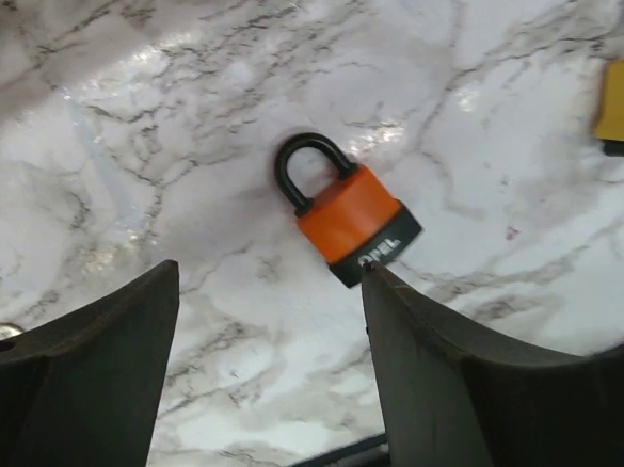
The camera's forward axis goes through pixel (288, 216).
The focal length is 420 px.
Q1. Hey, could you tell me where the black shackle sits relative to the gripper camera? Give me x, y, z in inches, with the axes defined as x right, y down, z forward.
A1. (0.4, -1.3, 7.4)

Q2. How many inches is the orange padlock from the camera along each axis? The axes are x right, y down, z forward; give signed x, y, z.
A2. (1.2, 0.1, 7.3)

